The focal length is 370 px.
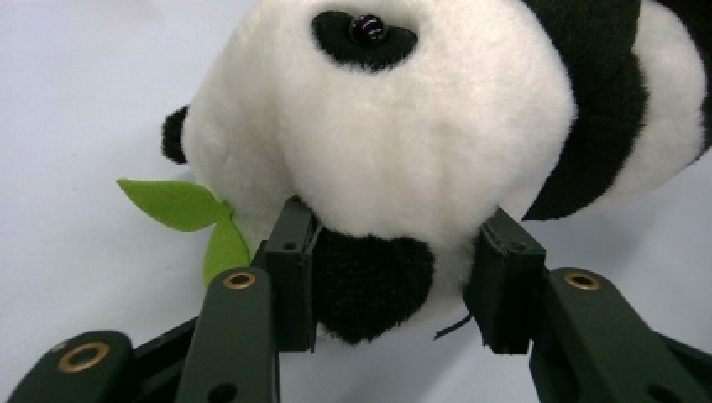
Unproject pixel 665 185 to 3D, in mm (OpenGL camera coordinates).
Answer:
(234, 12, -273)

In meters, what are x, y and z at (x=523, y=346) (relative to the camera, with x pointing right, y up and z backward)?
(0.036, -0.032, -0.079)

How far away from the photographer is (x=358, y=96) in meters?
0.100

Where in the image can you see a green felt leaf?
[173, 202]

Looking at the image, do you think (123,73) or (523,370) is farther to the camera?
(123,73)

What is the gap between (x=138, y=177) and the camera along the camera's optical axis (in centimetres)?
17.4

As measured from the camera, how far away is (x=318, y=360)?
0.470 ft

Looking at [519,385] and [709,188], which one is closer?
[519,385]

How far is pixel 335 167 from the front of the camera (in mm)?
102

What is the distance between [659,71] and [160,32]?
0.275 m

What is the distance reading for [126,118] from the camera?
19.4 centimetres

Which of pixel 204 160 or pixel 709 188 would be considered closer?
pixel 204 160

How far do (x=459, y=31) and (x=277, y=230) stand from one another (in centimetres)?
7.3

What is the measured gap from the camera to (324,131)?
10.1 cm

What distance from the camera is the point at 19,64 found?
0.199 m

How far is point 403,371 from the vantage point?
0.486 ft

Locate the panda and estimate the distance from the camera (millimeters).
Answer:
(403, 126), 98 millimeters

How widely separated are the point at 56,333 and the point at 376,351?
0.118 m

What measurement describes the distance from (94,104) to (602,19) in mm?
233
